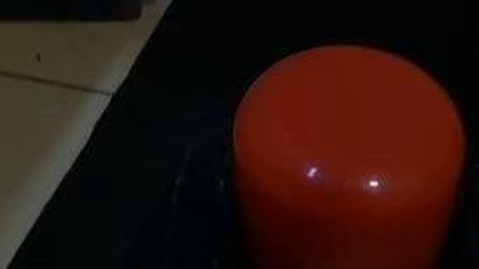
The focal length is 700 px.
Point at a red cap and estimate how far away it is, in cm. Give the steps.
Location: (346, 136)
Endpoints: (243, 222), (448, 222)
Size in pixels = 448 - 243 = 205 px
Physical size ≈ 2.3 cm
Depth = focal length · physical size / size in pixels = 700 · 2.3 / 205 = 7.9 cm
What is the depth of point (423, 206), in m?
0.072
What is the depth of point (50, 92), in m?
0.604
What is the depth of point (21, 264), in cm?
61.1
